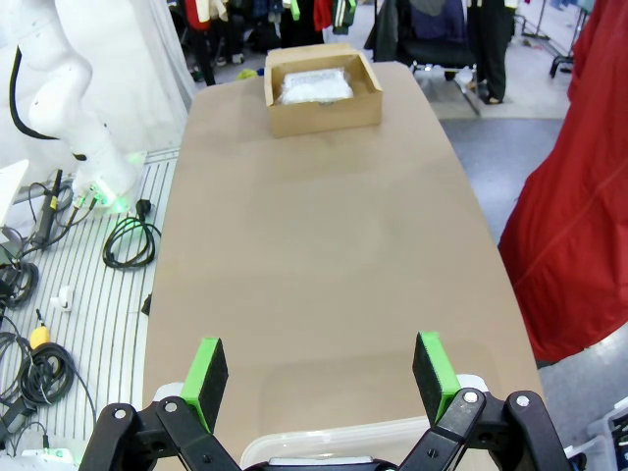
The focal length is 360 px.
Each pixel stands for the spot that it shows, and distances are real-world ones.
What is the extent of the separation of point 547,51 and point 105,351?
14.103 ft

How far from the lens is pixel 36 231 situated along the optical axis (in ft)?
2.634

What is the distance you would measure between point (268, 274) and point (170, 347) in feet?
0.654

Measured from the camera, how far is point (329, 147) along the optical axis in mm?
730

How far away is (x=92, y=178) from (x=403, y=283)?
2.632ft

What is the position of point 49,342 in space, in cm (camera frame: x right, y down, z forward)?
(-60.4, 22.7, 63.5)

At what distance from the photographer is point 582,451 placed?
0.901 meters

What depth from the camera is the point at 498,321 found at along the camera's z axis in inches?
19.29

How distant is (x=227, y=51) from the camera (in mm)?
2600

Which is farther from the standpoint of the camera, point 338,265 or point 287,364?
point 338,265

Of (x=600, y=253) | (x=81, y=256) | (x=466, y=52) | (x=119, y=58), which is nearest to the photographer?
(x=600, y=253)

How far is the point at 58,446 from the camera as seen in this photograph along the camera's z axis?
0.520 meters

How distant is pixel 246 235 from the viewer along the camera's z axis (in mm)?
622

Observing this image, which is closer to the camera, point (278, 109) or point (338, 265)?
point (338, 265)

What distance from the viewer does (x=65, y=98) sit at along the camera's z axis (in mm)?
595

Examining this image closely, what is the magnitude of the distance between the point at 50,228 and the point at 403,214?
0.939m

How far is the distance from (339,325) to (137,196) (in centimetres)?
68.9

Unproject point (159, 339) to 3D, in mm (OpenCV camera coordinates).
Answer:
(-250, 154, 527)

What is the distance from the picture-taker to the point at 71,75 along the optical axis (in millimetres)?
590

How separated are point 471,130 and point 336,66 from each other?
1.669m

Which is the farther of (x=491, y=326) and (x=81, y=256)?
(x=81, y=256)

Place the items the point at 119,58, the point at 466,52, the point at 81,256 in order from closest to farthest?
the point at 81,256, the point at 119,58, the point at 466,52

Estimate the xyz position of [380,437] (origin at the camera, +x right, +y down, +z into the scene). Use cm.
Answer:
(7.1, 20.9, 34.4)
